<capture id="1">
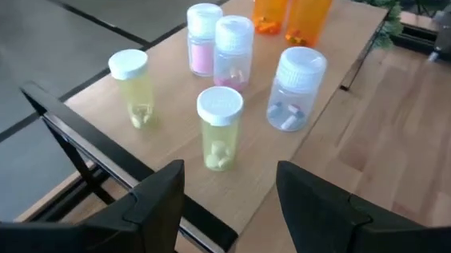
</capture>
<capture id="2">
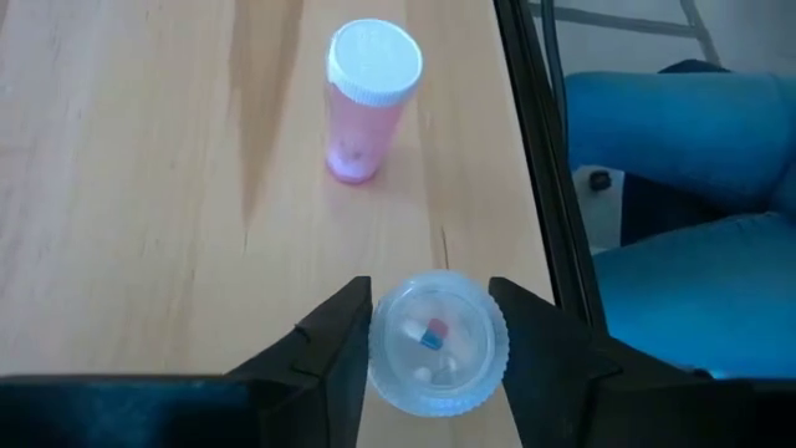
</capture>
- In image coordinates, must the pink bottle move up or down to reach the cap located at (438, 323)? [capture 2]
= down
